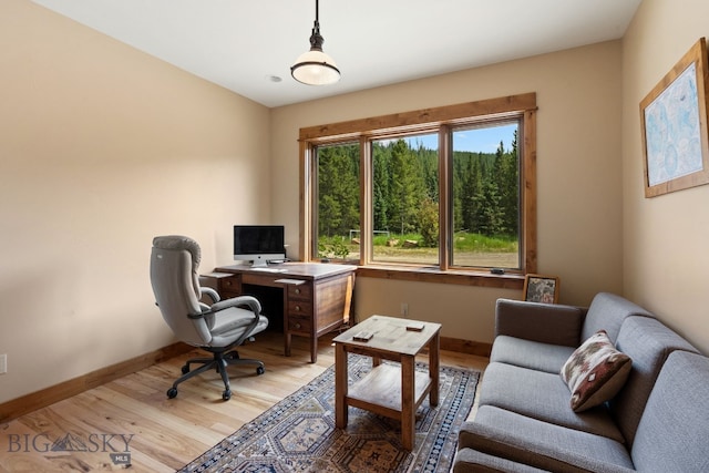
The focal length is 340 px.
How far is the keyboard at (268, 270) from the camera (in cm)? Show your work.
Opposite edges: (250, 268), (285, 271)
True size ≈ 35.7 cm
Size in the image = √((285 - 250)² + (271 - 268)²) = 35 px
Depth = focal length × true size / size in the image = 340 × 35.7 / 35 = 346.8 cm
